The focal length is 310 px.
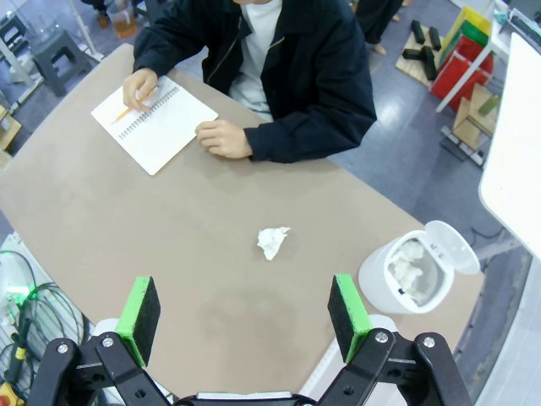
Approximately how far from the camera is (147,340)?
0.363ft

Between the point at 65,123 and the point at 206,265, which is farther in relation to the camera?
the point at 65,123

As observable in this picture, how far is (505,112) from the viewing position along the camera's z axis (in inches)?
32.11

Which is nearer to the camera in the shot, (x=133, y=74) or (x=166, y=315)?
(x=166, y=315)

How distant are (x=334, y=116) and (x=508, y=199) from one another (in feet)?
1.903

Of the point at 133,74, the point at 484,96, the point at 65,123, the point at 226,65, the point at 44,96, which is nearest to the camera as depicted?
the point at 133,74

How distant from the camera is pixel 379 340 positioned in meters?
0.092

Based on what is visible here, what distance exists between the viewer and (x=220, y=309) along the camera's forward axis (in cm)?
57.1

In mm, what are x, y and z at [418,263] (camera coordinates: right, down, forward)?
(277, 100, 529)

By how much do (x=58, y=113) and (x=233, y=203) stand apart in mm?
575

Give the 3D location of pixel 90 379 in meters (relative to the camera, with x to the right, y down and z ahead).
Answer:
(-0.062, 0.058, 0.082)

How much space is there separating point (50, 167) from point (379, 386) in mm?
921

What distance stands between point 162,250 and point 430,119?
1.939m

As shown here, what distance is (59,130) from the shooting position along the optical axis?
0.670m

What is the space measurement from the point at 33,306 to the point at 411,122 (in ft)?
7.041

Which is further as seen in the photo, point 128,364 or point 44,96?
point 44,96

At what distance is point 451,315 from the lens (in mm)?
586

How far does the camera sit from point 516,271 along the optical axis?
5.053 feet

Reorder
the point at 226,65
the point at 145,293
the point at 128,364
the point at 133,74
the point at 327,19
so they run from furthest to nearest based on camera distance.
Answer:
1. the point at 226,65
2. the point at 133,74
3. the point at 327,19
4. the point at 145,293
5. the point at 128,364

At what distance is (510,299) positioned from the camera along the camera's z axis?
148.1cm

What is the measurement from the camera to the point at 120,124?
67.9 centimetres

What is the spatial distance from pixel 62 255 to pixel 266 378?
20.10 inches

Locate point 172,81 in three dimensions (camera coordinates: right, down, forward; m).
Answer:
(-0.252, -0.332, 0.724)
